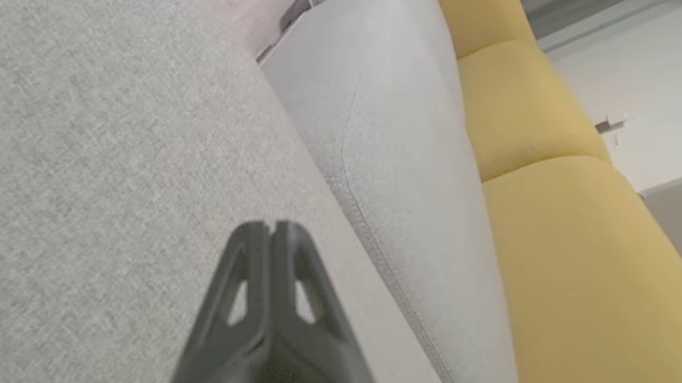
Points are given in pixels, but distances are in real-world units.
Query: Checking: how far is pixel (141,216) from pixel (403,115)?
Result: 710 millimetres.
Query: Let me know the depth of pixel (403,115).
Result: 893 millimetres.
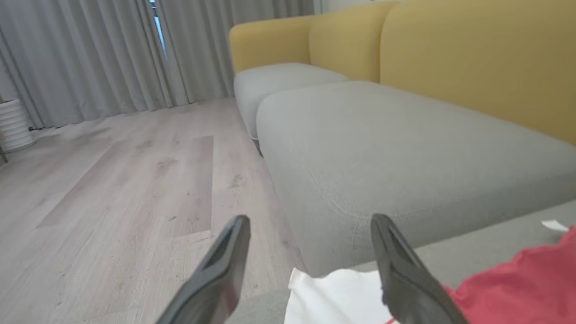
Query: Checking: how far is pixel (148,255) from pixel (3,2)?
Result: 3149 millimetres.
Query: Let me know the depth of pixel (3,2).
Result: 2827 millimetres.
